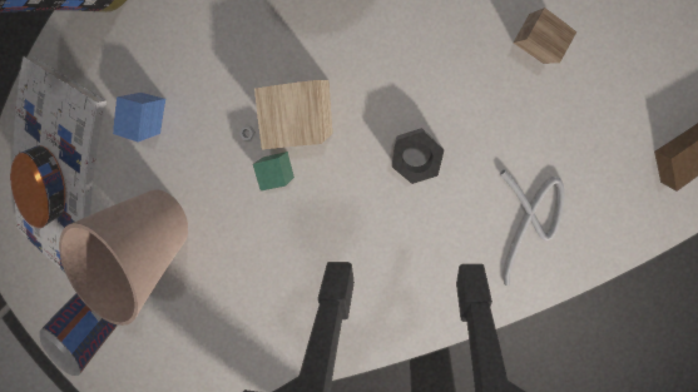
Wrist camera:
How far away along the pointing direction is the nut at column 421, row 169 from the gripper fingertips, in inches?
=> 4.4 inches.
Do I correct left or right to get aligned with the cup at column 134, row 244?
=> Left for the cup at column 134, row 244.
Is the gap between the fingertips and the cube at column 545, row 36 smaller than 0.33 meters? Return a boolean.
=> True
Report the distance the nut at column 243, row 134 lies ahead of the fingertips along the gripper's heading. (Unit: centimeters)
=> It's 12.2 centimeters.
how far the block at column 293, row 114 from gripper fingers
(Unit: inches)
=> roughly 4.7 inches
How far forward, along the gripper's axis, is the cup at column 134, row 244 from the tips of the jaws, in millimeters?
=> 37 millimeters forward.
